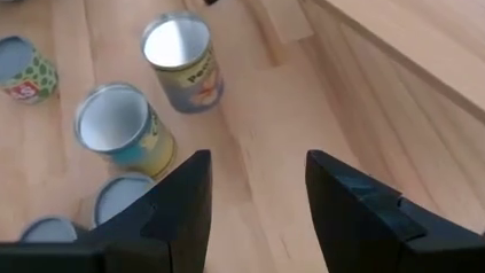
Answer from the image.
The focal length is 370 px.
### check: width of the can at pixel (x=177, y=36) < 4 centimetres?
No

### How long is the can at pixel (x=177, y=36), measured along its longest visible side? A rough figure will do. Don't use digits.
Eleven centimetres

